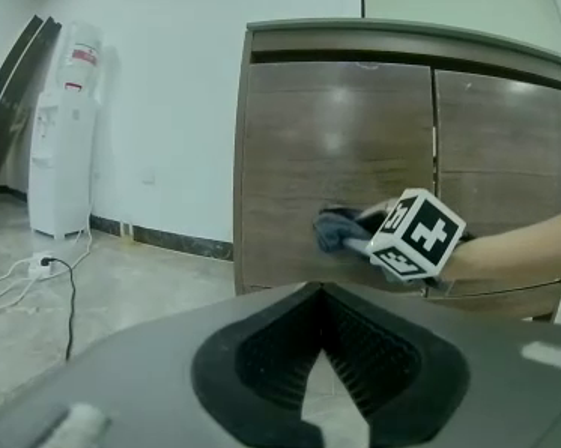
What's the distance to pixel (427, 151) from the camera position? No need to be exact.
0.33 meters.

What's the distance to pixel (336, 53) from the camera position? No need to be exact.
0.33 meters.

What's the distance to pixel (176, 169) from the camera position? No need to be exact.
1.06 meters.

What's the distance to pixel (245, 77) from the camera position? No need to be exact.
0.38 meters.

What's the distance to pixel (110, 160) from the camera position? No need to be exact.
1.17 meters.

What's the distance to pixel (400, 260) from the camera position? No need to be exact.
0.22 meters.

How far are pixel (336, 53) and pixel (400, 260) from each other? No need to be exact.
0.37 meters.

